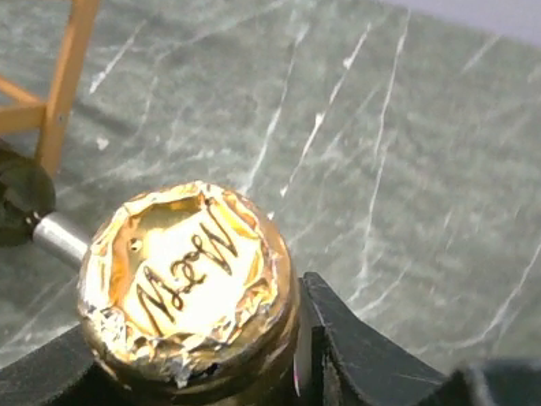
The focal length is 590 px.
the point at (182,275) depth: 0.095 metres
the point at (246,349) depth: 0.091 metres
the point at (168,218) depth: 0.100 metres
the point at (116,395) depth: 0.090 metres
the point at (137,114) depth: 0.575 metres
